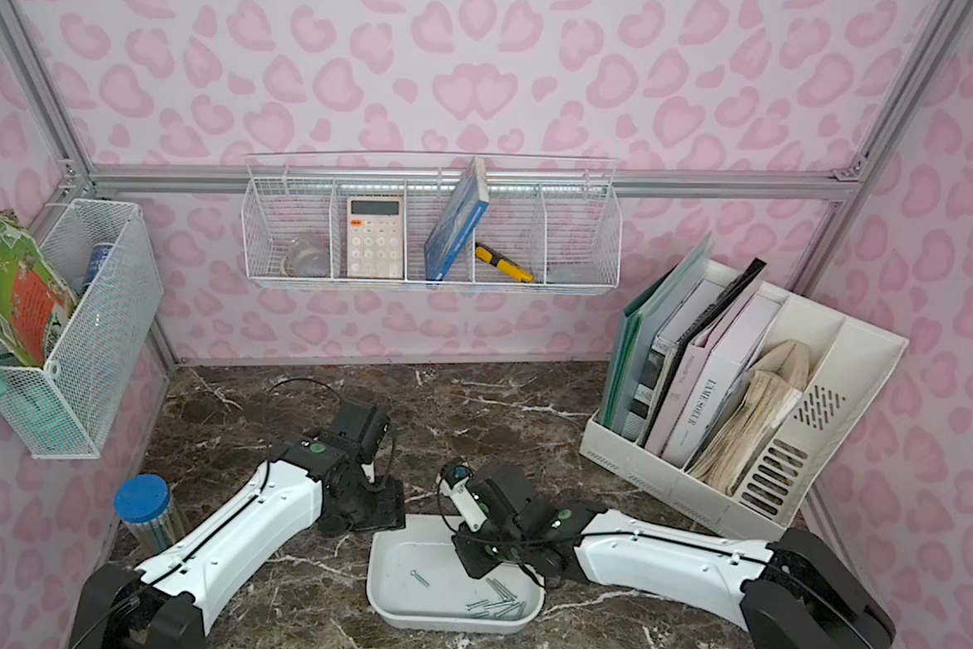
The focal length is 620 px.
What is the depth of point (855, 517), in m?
1.02
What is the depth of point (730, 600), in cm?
49.6
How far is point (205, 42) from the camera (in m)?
0.84
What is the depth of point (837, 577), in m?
0.49
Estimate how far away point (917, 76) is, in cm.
83.8
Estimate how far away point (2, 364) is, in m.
0.68
